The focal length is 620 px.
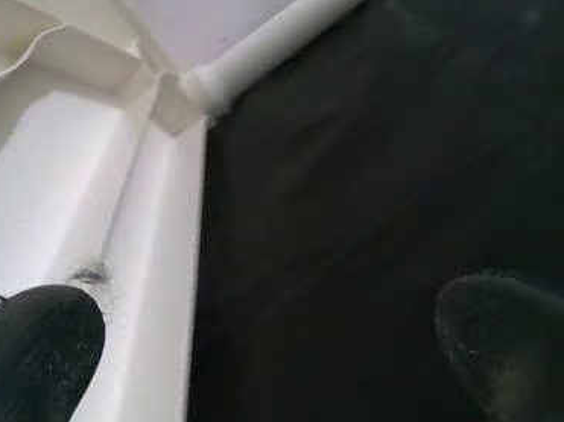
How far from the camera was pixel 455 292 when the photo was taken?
102mm

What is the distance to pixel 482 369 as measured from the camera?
95mm

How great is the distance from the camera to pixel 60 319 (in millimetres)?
84

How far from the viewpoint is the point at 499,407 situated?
9.0cm

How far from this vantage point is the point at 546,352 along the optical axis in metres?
0.08

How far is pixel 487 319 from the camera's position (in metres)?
0.09
